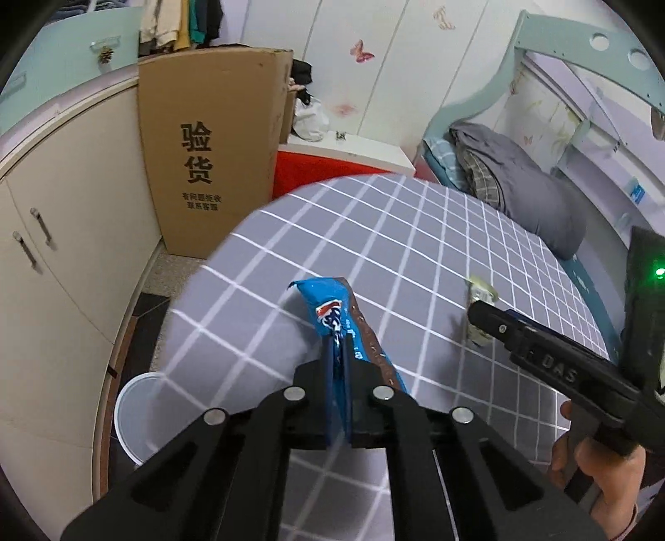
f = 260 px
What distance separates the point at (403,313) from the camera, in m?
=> 0.180 m.
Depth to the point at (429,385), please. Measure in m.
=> 0.148 m.
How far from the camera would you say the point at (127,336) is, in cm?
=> 69.9 cm.
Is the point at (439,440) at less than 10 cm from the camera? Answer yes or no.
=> Yes.
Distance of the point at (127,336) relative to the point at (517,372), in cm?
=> 106.5 cm.
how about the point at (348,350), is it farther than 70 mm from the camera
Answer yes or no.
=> Yes.
